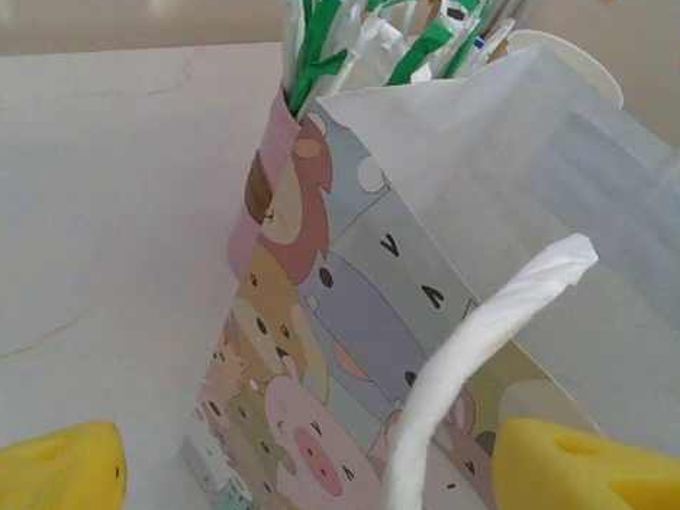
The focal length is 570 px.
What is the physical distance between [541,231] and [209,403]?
0.548ft

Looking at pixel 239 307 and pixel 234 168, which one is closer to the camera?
pixel 239 307

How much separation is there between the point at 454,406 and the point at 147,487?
0.245 meters

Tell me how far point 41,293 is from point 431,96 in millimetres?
306

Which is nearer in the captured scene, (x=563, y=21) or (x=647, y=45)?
(x=647, y=45)

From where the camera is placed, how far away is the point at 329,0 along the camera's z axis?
0.882 ft

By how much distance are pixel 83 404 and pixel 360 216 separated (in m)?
0.269

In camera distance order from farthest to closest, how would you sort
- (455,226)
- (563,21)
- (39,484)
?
(563,21) → (455,226) → (39,484)

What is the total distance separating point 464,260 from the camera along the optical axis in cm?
26.9

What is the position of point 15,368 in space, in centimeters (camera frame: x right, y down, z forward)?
(-19.7, 6.9, 33.2)

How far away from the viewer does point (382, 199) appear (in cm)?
13.6

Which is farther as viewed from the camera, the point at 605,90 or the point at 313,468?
the point at 605,90

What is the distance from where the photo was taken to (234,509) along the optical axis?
0.991 feet

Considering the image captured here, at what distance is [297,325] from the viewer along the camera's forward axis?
0.182m

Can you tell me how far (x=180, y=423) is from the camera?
1.148 feet

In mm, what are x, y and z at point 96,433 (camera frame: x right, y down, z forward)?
(-36, 27, 83)

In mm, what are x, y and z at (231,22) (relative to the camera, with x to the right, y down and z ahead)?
(-119, -255, 609)

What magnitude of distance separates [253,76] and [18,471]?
560mm

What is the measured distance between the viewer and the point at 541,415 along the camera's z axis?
0.124 m

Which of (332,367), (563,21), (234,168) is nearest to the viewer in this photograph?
(332,367)

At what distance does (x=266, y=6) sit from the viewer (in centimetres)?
61.9

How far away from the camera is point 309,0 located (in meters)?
0.289

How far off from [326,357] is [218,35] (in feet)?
1.747
